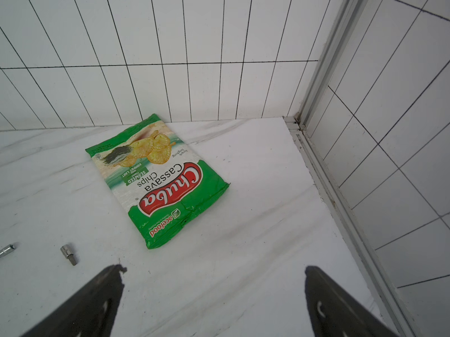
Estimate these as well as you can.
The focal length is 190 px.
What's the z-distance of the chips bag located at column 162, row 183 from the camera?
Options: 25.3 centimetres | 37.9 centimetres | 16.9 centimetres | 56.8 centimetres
37.9 centimetres
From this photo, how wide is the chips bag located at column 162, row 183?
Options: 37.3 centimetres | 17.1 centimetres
17.1 centimetres
